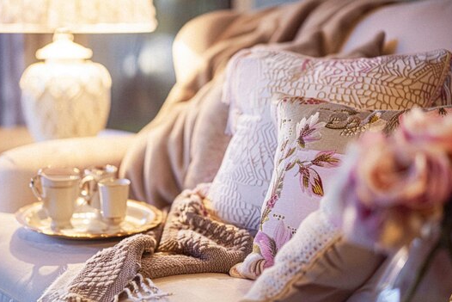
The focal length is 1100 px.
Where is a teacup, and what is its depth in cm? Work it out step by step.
Pixel: (58, 193)
Edge pixels: (54, 168), (64, 227)
Apparent size = √((64 - 54)² + (227 - 168)²) = 60 px
Physical size ≈ 11.0 cm
Distance from the camera = focal length × physical size / apparent size = 1100 × 11.0 / 60 = 201.7 cm
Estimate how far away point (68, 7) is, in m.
2.307
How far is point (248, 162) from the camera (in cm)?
193.4
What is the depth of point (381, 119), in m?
1.724
